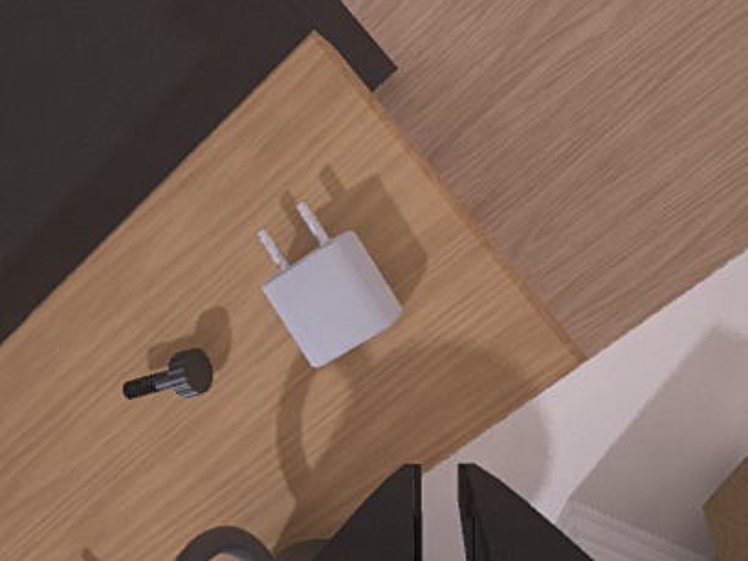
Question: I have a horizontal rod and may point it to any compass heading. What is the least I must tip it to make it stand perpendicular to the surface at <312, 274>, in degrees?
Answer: 90

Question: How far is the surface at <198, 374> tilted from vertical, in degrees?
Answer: 0

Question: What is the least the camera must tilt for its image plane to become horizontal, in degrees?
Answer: 17

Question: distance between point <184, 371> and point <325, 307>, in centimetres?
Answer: 6.5

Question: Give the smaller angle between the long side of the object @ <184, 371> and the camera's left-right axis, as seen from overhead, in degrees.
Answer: 19

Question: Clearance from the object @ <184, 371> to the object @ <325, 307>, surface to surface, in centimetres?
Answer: 4.3

